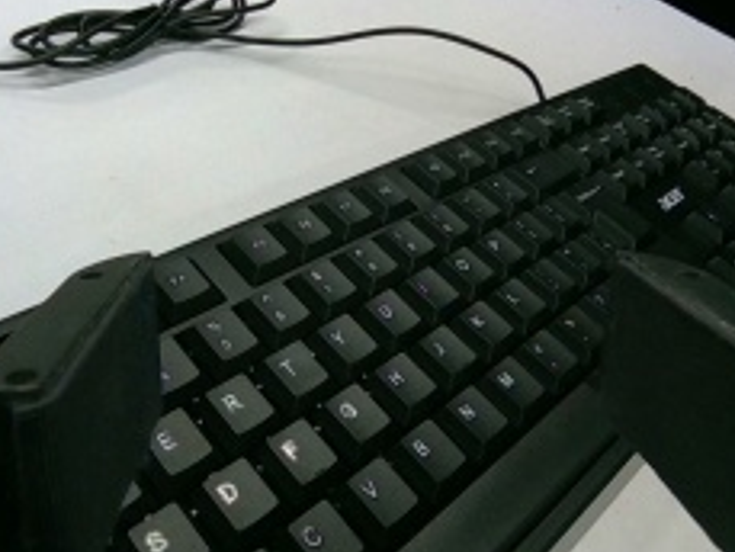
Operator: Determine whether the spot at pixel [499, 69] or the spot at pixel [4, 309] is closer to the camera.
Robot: The spot at pixel [4, 309].
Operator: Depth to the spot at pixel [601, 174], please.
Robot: Around 12 inches.
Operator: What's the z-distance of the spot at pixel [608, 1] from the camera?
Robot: Around 20 inches.
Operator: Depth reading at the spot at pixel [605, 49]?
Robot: Around 18 inches.
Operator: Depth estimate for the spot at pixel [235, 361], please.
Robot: Around 7 inches.
